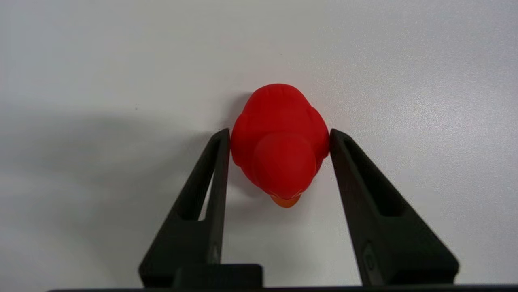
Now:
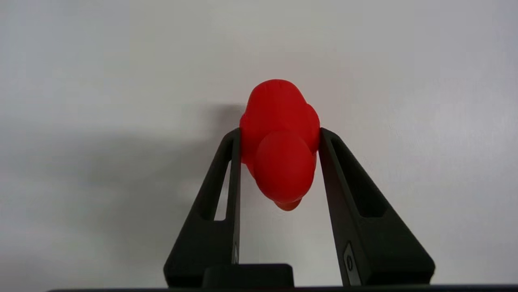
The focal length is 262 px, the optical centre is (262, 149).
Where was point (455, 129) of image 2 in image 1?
[462, 71]
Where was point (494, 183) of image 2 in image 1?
[502, 135]
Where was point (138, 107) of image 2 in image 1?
[85, 31]
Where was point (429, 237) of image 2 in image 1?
[426, 196]
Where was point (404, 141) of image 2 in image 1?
[404, 83]
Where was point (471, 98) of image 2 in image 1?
[483, 34]
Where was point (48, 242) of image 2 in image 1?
out of view
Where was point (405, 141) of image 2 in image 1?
[404, 83]
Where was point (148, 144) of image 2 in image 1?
[97, 78]
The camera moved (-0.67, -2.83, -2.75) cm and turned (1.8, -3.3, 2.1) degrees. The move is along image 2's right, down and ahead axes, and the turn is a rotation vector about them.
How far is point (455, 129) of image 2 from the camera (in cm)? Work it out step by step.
Match in image 1: (462, 71)
Lens distortion: small
Without the rotation = (462, 71) rotated by (-1.8, 3.3, -2.1) degrees = (482, 69)
Disparity in y = 69 - 129 = -60 px
Pixels from centre = 69 - 149 = -80 px
Depth = (focal length * move down - pixels from centre * move ahead) / disparity = (262 * (-2.83) - (-80) * (-2.75)) / (-60) = (-741.46 - 220) / (-60) = -961.46 / (-60) = 16.0 cm
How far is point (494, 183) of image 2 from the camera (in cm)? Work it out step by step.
Match in image 1: (502, 135)
Lens distortion: small
Without the rotation = (502, 135) rotated by (-1.8, 3.3, -2.1) degrees = (530, 133)
Disparity in y = 133 - 183 = -50 px
Pixels from centre = 133 - 149 = -16 px
Depth = (focal length * move down - pixels from centre * move ahead) / disparity = (262 * (-2.83) - (-16) * (-2.75)) / (-50) = (-741.46 - 44) / (-50) = -785.46 / (-50) = 15.7 cm
